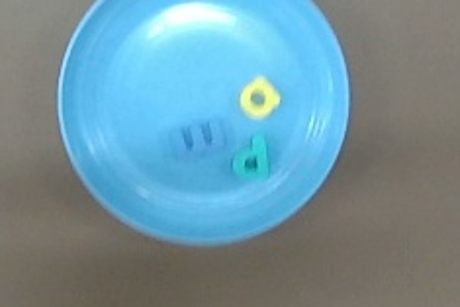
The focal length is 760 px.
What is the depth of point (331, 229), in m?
0.551
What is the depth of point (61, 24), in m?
0.533
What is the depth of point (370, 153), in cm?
54.7
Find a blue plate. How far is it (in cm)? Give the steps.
Position in the image: (202, 92)
Opposite edges: (59, 99), (349, 99)
Apparent size = 349 - 59 = 290 px
Actual size ≈ 19.7 cm
Depth = focal length · actual size / apparent size = 760 · 19.7 / 290 = 51.6 cm
